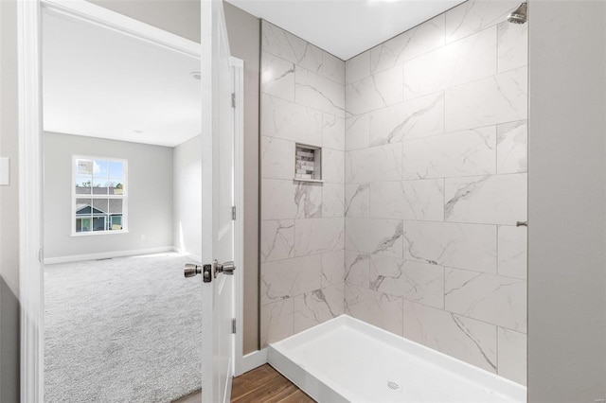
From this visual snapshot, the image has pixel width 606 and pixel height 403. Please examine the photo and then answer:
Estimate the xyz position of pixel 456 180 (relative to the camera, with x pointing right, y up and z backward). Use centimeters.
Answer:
(110, 15, -192)

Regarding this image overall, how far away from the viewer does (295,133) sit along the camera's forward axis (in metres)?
2.30

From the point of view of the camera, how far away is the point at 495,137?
174 centimetres

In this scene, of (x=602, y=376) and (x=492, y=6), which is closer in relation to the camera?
(x=602, y=376)

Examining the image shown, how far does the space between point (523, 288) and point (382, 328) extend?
44.8 inches

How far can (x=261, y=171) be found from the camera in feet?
6.86

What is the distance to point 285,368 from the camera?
76.5 inches

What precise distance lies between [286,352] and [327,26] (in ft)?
8.47

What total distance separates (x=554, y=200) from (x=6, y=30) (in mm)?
1982

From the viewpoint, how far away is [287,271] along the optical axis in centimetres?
225

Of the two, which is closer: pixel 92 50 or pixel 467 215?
pixel 467 215

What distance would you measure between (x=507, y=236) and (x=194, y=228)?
5488 mm

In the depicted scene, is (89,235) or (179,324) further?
(89,235)

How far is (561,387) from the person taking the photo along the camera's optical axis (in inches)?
15.7

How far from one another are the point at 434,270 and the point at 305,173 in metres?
1.32

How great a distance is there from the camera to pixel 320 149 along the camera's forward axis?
250 cm

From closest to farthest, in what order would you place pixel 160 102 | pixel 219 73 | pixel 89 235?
1. pixel 219 73
2. pixel 160 102
3. pixel 89 235

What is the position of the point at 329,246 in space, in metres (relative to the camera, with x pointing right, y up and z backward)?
(0.25, -0.43, -2.56)

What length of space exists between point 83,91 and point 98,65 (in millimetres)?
952

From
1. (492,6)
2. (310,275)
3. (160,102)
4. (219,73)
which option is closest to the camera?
(219,73)

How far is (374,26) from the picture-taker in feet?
7.06

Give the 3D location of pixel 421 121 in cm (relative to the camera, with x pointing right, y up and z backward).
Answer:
(93, 63, -211)

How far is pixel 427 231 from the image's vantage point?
2.08 m
